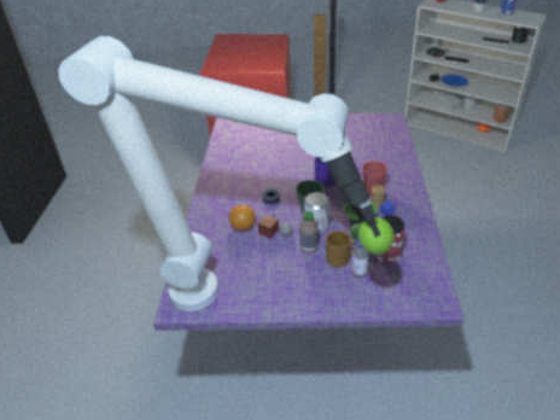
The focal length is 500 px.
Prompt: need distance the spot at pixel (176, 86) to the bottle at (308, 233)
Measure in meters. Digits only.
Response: 0.61

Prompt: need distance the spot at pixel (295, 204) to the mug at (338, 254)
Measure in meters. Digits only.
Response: 0.32

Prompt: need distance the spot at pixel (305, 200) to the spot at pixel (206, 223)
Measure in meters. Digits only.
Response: 0.33

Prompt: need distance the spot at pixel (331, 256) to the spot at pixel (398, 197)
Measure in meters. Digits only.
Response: 0.39

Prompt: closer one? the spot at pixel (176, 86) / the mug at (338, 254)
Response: spot at pixel (176, 86)

